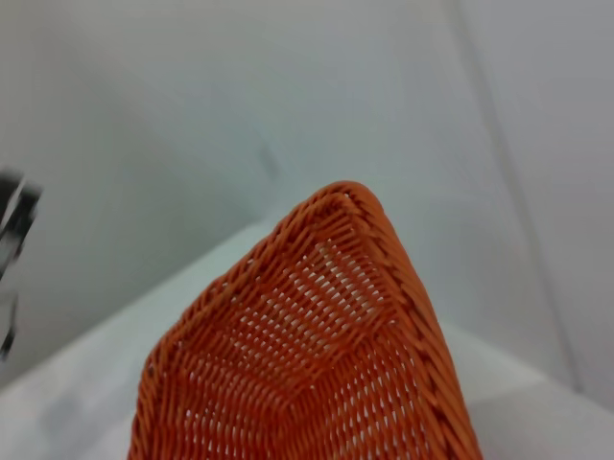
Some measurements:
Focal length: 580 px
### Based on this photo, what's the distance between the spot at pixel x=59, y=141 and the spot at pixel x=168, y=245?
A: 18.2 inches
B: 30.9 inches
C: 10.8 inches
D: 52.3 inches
C

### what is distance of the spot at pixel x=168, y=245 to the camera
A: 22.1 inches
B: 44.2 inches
B

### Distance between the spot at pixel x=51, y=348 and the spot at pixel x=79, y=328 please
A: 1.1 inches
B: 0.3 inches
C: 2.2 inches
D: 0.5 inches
C

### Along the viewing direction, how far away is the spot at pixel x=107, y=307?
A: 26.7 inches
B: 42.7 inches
B

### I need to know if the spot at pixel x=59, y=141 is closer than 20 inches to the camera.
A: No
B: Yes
A

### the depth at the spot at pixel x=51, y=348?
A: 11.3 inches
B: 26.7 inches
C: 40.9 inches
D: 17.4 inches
C

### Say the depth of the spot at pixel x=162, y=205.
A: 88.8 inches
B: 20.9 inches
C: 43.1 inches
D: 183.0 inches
C

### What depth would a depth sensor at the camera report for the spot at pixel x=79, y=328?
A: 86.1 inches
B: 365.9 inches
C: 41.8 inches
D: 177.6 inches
C

